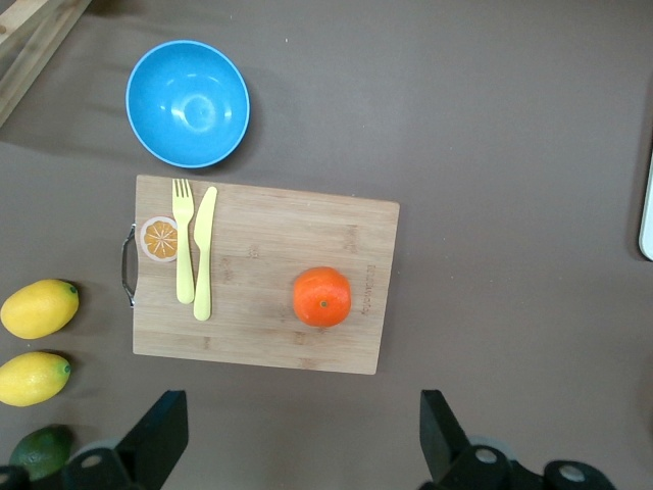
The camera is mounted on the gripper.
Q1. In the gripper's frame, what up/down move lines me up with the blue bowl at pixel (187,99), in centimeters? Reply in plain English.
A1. The TCP, moving up or down in the gripper's frame to center on the blue bowl at pixel (187,99), needs to go 21.3 cm up.

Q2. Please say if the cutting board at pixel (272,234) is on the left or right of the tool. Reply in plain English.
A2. To bring the tool in line with the cutting board at pixel (272,234), nudge it left.

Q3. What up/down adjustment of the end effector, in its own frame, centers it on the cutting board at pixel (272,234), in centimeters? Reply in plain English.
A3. In the end effector's frame, the vertical correction needed to align with the cutting board at pixel (272,234) is 5.1 cm up.

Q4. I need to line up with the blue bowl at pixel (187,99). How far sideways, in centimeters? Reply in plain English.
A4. Taken left-right from the claw, the blue bowl at pixel (187,99) is located 16.0 cm to the left.

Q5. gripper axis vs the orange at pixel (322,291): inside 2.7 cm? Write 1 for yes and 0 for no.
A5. 1

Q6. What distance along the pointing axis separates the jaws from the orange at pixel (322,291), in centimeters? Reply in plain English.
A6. The fingertips would draw even with the orange at pixel (322,291) after a forward move of 29.7 cm.

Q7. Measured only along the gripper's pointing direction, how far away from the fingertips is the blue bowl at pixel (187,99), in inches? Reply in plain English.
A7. Measured along the approach axis, the fingertips are short of the blue bowl at pixel (187,99) by 12.7 in.

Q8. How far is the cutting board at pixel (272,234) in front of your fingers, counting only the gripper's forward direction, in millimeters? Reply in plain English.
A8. Along the gripper's pointing direction, the cutting board at pixel (272,234) lies ahead of the fingertips by 346 mm.

